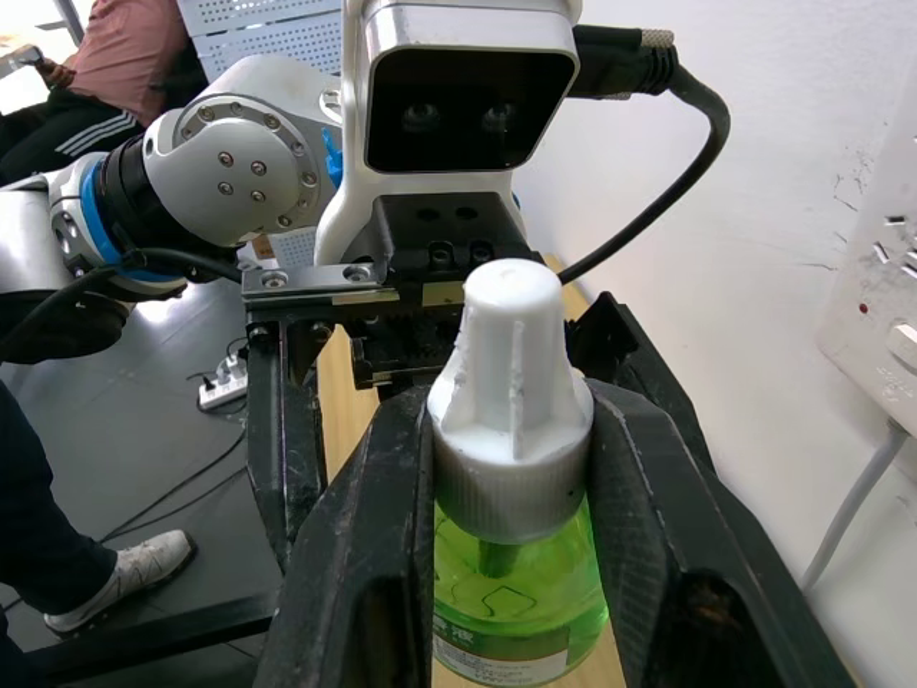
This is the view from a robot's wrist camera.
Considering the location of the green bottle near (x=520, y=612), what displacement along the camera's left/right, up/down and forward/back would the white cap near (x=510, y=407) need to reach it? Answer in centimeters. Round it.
0 cm right; 4 cm down; 2 cm forward
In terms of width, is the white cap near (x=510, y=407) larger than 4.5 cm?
no
